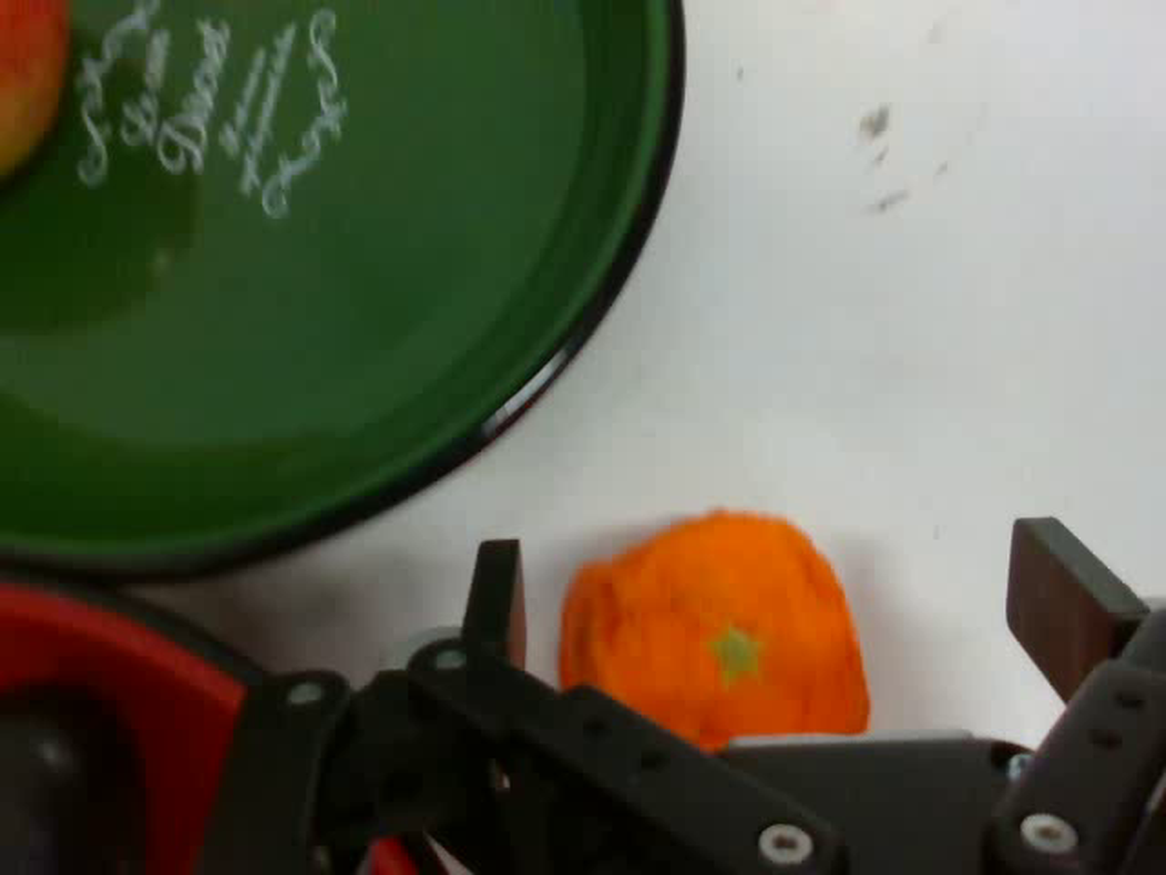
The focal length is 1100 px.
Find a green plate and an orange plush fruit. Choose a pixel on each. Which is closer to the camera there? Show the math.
Green plate: pixel (317, 236), depth ≈ 25.0 cm
Orange plush fruit: pixel (718, 629), depth ≈ 18.1 cm
Comparison: 18.1 < 25.0
Closer to the camera: orange plush fruit
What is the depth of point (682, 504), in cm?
23.8
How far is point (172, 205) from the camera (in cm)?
25.2
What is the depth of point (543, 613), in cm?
23.1
